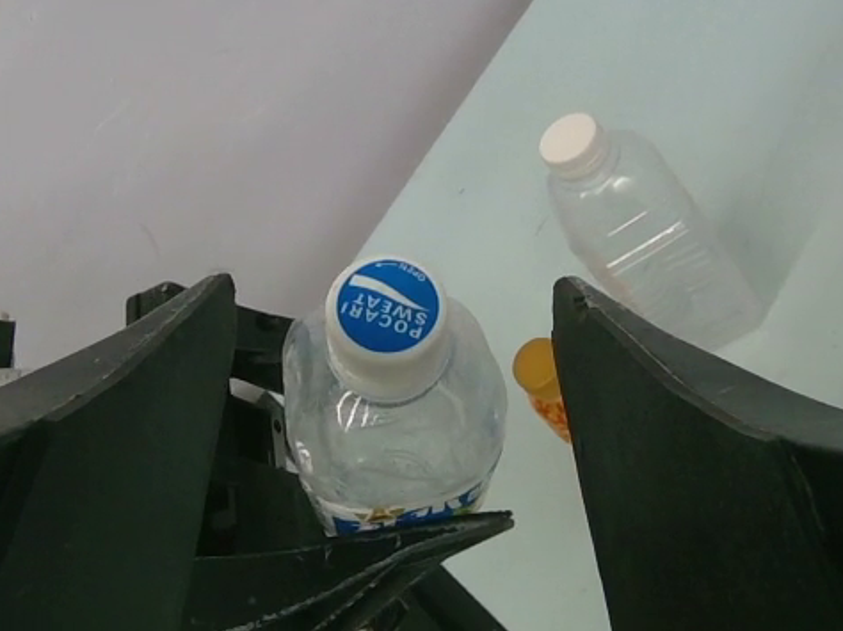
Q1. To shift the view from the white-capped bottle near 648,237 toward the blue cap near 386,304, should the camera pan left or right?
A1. left

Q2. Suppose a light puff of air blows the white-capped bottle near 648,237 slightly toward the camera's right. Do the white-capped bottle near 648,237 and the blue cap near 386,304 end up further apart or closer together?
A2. further apart

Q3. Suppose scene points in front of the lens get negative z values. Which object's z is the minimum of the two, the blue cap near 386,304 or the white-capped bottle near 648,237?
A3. the white-capped bottle

